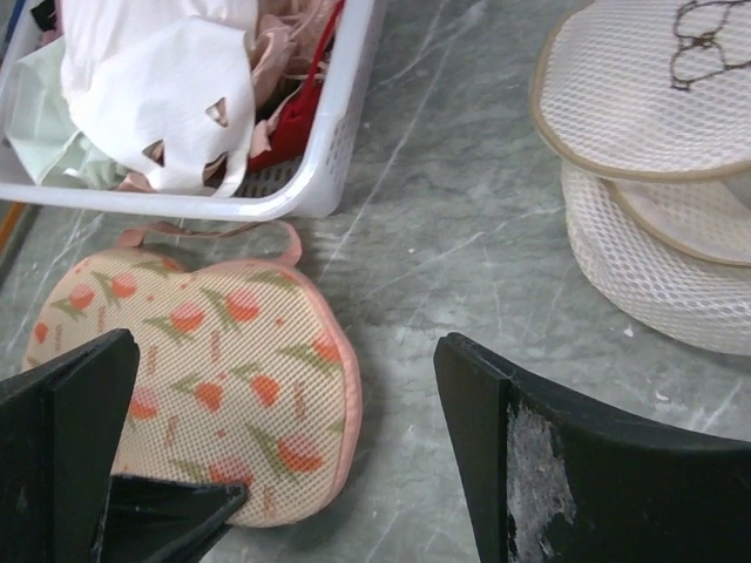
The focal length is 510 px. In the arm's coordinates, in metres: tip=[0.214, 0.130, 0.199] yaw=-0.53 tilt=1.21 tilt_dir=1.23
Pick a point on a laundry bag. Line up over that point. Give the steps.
Laundry bag: pixel (245, 404)
Going straight down, the gripper lands at: (442, 389)
Error right in the image ≈ -0.117 m
Error up in the image ≈ -0.008 m
Image right, in the arm's axes = (cos(yaw), sin(yaw)) = (cos(-0.53), sin(-0.53)) = (0.863, -0.506)
Image up, in the arm's axes = (-sin(yaw), cos(yaw)) = (0.506, 0.863)
Move = error right × image right + error up × image up = -0.117 × (0.863, -0.506) + (-0.008) × (0.506, 0.863) = (-0.105, 0.052) m
Goal = tip + move = (0.214, 0.130) + (-0.105, 0.052) = (0.109, 0.182) m
Distance to move = √((-0.105)² + 0.052²) = 0.117 m
Lined up before moving (within 0.02 m)? 0.117 ≥ 0.02, so no
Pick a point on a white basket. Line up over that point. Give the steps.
White basket: pixel (297, 188)
Going straight down, the gripper lands at: (442, 389)
Error right in the image ≈ -0.043 m
Error up in the image ≈ 0.099 m
Image right, in the arm's axes = (cos(yaw), sin(yaw)) = (cos(-0.53), sin(-0.53)) = (0.863, -0.506)
Image up, in the arm's axes = (-sin(yaw), cos(yaw)) = (0.506, 0.863)
Move = error right × image right + error up × image up = -0.043 × (0.863, -0.506) + 0.099 × (0.506, 0.863) = (0.013, 0.107) m
Goal = tip + move = (0.214, 0.130) + (0.013, 0.107) = (0.227, 0.237) m
Distance to move = √(0.013² + 0.107²) = 0.108 m
Lined up before moving (within 0.02 m)? 0.108 ≥ 0.02, so no
